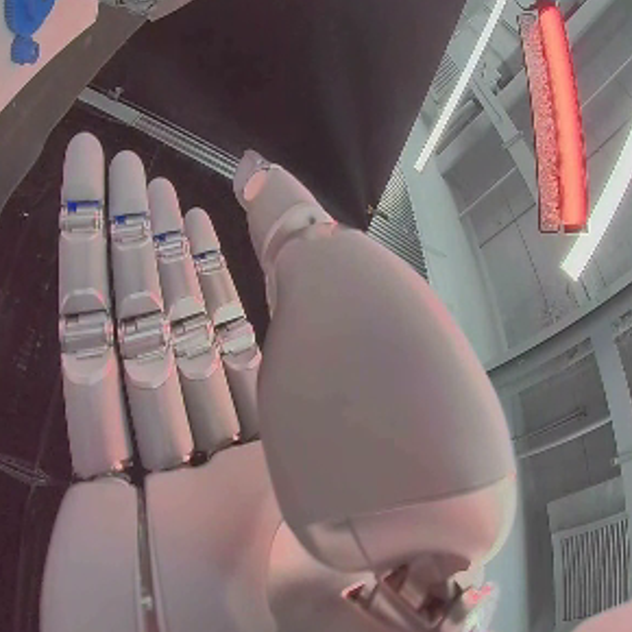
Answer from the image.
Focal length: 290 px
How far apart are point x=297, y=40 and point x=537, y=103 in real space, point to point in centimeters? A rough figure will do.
68 cm

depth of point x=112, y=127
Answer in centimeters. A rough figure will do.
71 cm

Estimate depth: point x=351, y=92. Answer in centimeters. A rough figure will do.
88 cm

